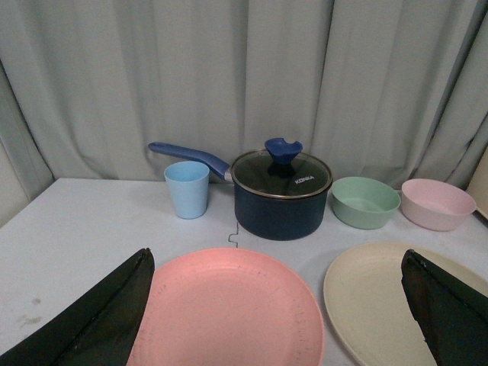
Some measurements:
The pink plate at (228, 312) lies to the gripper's left.
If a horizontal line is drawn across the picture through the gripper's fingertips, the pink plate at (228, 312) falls below it.
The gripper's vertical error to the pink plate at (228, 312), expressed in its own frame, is 255 millimetres down.
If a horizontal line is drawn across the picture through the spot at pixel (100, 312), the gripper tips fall above it.
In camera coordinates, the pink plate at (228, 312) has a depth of 379 millimetres.
